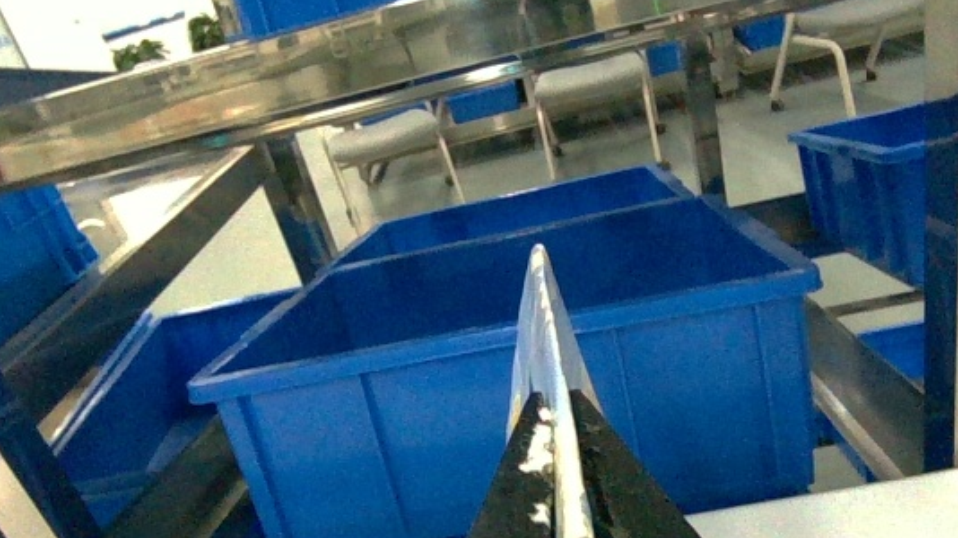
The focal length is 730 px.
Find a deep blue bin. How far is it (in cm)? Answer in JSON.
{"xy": [641, 185], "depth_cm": 111.4}
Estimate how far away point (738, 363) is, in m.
0.512
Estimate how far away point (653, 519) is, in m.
0.073
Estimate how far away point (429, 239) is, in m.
1.183
